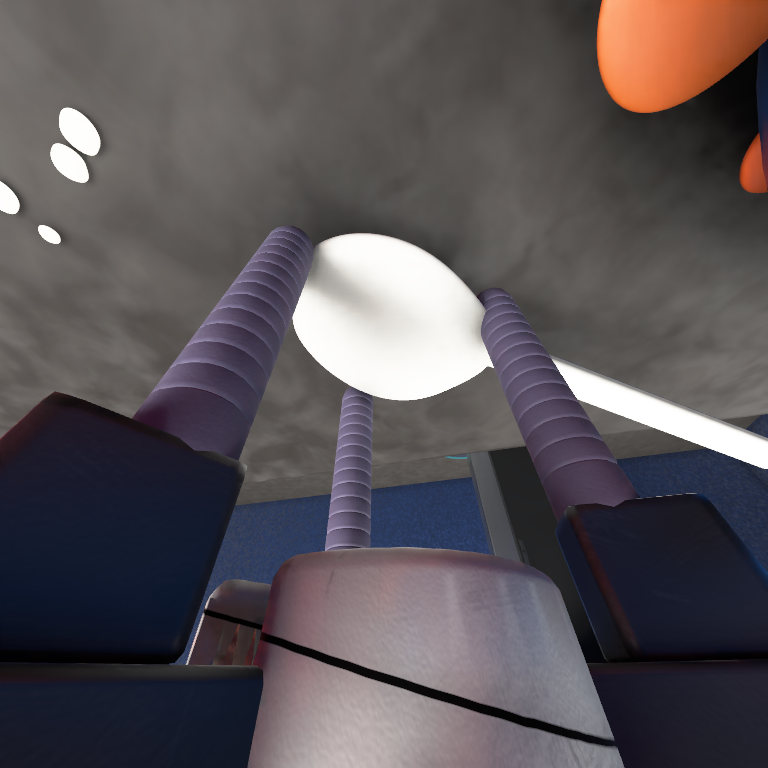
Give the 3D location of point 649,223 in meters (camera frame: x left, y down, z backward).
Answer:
(-0.123, -0.075, -0.137)

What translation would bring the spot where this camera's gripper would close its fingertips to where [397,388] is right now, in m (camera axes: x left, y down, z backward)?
(-0.007, 0.032, -0.001)

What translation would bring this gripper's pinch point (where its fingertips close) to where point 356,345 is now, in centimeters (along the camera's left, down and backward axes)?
(1.0, 1.4, 1.6)

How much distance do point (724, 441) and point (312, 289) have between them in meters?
0.217

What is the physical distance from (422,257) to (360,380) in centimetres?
6.1

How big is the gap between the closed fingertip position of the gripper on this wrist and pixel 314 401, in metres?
0.107

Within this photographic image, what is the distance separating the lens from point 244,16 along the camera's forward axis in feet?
0.305

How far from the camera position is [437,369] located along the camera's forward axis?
126 mm

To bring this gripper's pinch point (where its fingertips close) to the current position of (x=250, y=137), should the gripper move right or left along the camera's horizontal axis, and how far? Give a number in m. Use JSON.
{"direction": "left", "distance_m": 0.050}

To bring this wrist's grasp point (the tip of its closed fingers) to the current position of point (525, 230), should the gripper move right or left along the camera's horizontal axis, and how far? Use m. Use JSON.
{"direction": "right", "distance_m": 0.067}

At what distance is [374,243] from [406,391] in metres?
0.066

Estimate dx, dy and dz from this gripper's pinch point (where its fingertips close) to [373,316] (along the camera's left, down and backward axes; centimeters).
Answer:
(0.3, 0.4, 2.6)

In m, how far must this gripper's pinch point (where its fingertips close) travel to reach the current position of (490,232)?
0.066

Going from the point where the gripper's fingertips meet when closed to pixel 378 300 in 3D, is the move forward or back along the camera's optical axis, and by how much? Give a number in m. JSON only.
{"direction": "back", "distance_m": 0.031}

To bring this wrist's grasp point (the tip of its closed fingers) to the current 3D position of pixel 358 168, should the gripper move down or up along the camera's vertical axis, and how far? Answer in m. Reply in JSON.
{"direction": "up", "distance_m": 0.059}

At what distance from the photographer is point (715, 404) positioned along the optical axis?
0.757 ft

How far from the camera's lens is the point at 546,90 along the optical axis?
0.106 m

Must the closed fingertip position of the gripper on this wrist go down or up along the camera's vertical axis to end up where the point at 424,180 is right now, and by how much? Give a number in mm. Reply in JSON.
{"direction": "up", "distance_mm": 56}

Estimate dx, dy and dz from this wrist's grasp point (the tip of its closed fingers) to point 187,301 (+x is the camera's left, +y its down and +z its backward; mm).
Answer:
(107, -16, -25)

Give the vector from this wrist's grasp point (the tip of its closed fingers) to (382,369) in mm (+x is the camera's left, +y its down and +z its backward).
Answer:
(0, 23, 8)
